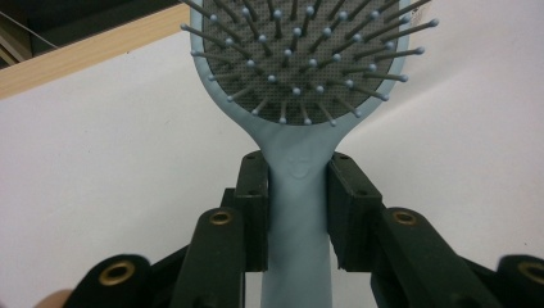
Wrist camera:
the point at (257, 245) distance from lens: 3 inches.
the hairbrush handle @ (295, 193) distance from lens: 4 inches.
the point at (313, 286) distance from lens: 4 inches.
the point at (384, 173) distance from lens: 8 inches.
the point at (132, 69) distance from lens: 11 inches.
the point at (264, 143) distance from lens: 4 inches.
